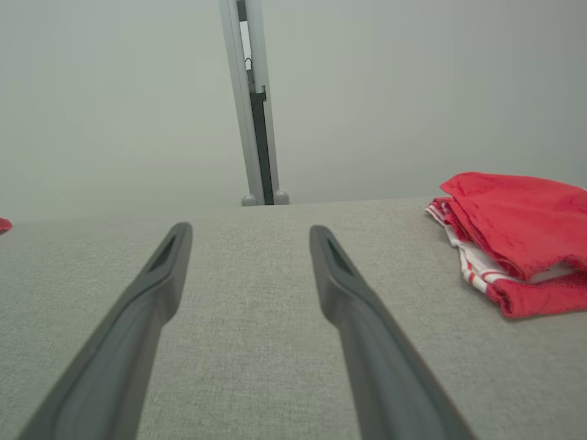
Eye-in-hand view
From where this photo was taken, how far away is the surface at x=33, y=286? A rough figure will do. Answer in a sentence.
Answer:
Looking through the camera, the surface at x=33, y=286 is about 11 inches away.
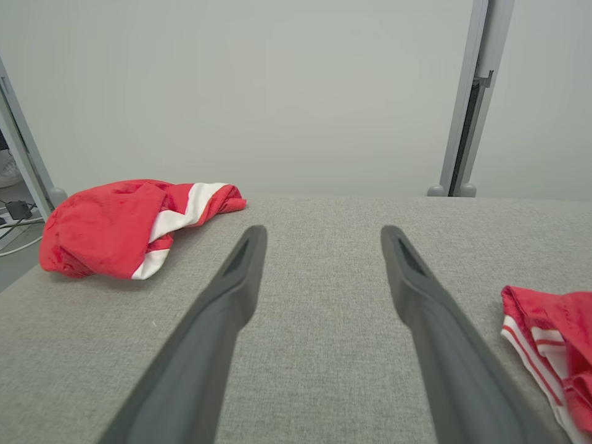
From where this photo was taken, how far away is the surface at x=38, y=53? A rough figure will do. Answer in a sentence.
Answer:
Looking through the camera, the surface at x=38, y=53 is about 26 inches away.
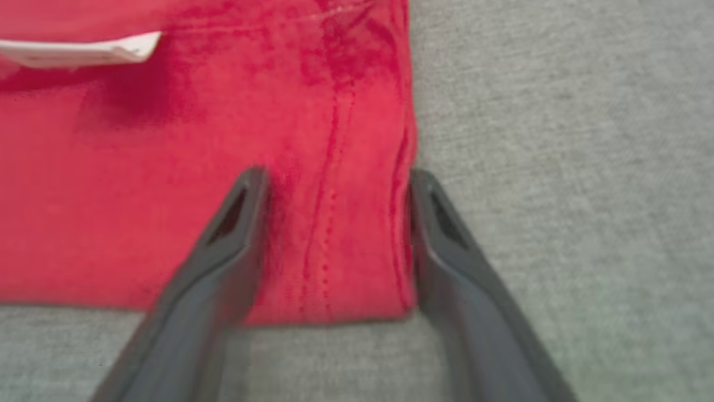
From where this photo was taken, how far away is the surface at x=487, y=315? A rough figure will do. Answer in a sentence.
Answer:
Looking through the camera, the surface at x=487, y=315 is about 3 inches away.
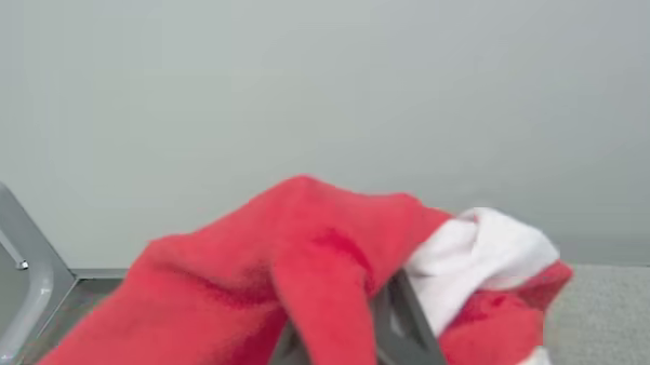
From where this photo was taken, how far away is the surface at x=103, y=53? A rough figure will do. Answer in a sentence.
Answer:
Looking through the camera, the surface at x=103, y=53 is about 22 inches away.
